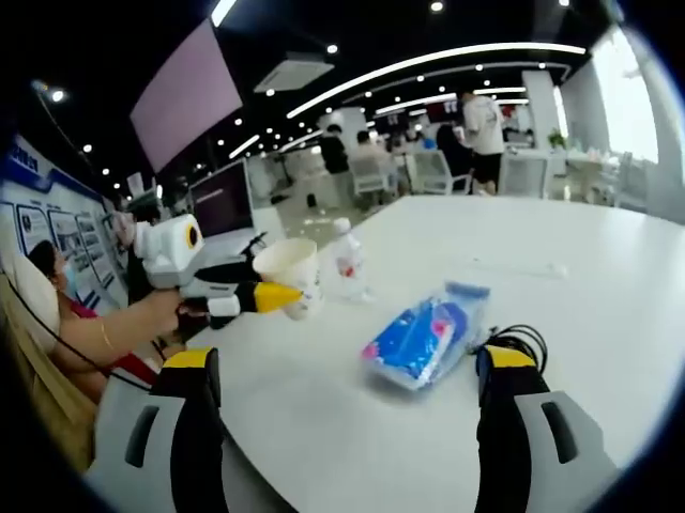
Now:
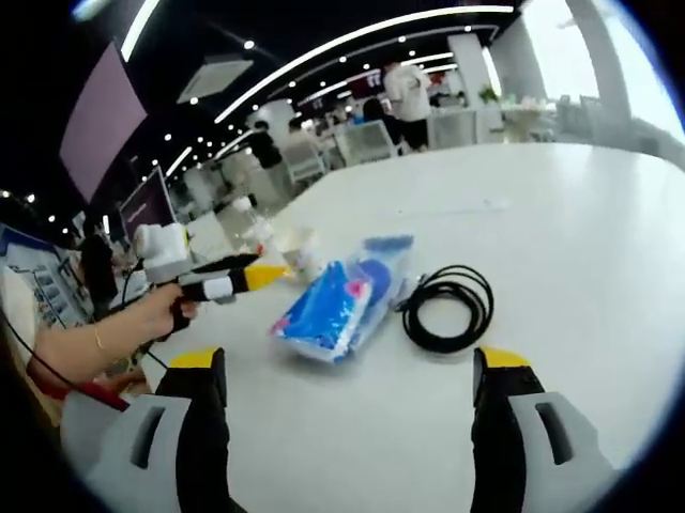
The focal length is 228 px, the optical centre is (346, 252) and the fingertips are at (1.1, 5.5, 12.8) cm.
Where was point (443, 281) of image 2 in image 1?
[510, 336]
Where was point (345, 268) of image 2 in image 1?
[433, 308]
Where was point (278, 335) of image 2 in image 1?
[377, 360]
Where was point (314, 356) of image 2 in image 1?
[400, 383]
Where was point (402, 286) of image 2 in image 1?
[478, 334]
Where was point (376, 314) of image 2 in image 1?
[453, 355]
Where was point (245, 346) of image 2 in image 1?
[331, 363]
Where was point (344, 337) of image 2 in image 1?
[427, 370]
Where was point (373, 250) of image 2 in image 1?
[453, 294]
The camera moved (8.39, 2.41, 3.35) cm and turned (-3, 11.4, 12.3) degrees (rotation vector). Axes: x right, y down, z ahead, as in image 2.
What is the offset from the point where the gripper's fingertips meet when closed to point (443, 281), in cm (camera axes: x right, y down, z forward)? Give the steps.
In image 1: (510, 336)
Lens distortion: too large to triangulate
Depth by eye: about 27.1 cm
Right of the camera: about 12.4 cm
Down from the camera: about 3.8 cm
Offset = (right, down, depth) - fingertips = (12.4, 3.8, 27.1) - (1.1, 5.5, 12.8) = (11.3, -1.7, 14.3) cm
Between the fingers? no
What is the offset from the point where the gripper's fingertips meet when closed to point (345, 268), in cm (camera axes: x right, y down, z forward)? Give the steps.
In image 1: (433, 308)
Lens distortion: too large to triangulate
Depth by eye: about 37.6 cm
Right of the camera: about -0.3 cm
Down from the camera: about 2.8 cm
Offset = (right, down, depth) - fingertips = (-0.3, 2.8, 37.6) - (1.1, 5.5, 12.8) = (-1.4, -2.7, 24.8) cm
Between the fingers? no
